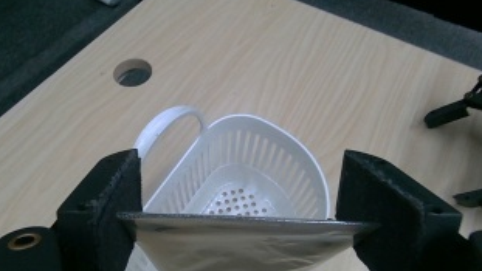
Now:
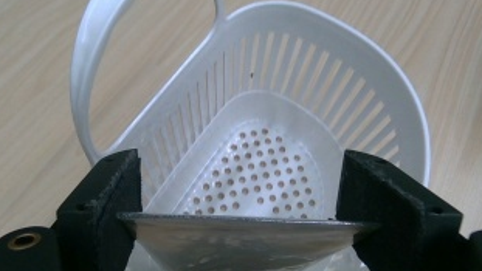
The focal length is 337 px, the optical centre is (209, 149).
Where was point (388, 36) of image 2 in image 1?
[333, 114]
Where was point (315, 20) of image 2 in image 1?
[265, 126]
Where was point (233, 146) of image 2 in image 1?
[217, 202]
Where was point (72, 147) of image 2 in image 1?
hidden
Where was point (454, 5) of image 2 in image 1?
[383, 88]
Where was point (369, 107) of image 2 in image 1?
[303, 179]
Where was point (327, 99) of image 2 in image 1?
[280, 171]
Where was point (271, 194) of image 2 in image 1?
hidden
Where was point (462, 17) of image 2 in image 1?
[389, 98]
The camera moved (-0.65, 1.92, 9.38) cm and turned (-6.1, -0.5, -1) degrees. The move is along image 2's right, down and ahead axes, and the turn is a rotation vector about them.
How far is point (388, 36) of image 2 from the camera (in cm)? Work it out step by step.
In image 1: (333, 114)
Lens distortion: small
Without the rotation = (333, 114) rotated by (6.1, 0.5, 1) degrees = (339, 79)
Disparity in x = 339 − 388 = -49 px
Pixels from centre = 339 − 209 = 130 px
Depth = (focal length × move right − pixels from centre × move ahead) ÷ disparity = (337 × (-0.65) − 130 × 9.38) ÷ (-49) = (-219.05 − 1219.4) ÷ (-49) = -1438.45 ÷ (-49) = 29.4 cm
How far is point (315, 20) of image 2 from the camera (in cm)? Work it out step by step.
In image 1: (265, 126)
Lens distortion: small
Without the rotation = (265, 126) rotated by (6.1, 0.5, 1) degrees = (269, 91)
Disparity in y = 91 − 20 = 71 px
Pixels from centre = 91 − 149 = -58 px
Depth = (focal length × move down − pixels from centre × move ahead) ÷ disparity = (337 × 1.92 − (-58) × 9.38) ÷ 71 = (647.04 − (-544.04)) ÷ 71 = 1191.08 ÷ 71 = 16.8 cm
